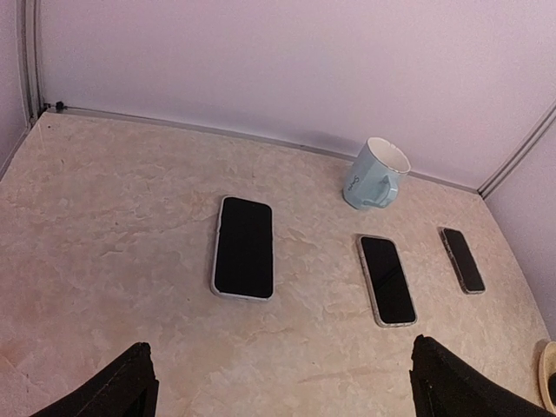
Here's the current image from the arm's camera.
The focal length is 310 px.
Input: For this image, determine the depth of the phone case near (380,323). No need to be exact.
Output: 38 centimetres
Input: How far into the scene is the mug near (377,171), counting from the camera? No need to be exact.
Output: 45 centimetres
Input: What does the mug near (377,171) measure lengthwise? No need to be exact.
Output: 13 centimetres
